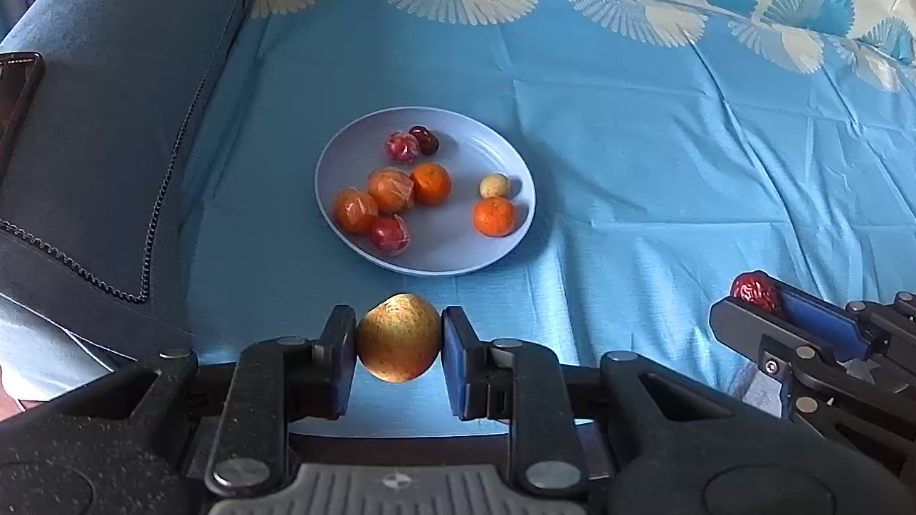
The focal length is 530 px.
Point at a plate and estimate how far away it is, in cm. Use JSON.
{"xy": [346, 171], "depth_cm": 47.1}
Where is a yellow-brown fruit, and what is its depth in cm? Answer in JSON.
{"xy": [399, 338], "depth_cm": 13.1}
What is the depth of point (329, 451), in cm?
33.0
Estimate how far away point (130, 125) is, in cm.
36.6
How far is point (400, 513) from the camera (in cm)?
5.4
